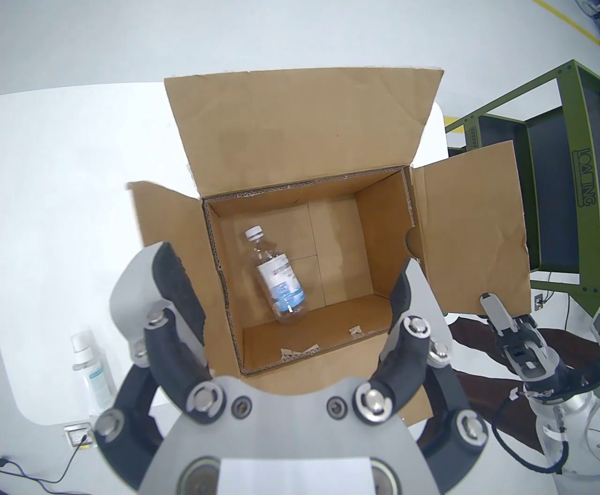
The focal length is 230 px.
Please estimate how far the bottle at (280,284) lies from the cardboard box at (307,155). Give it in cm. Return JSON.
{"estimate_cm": 21.3}

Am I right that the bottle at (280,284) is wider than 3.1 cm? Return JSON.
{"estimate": true}

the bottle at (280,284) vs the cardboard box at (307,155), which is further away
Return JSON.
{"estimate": "bottle"}

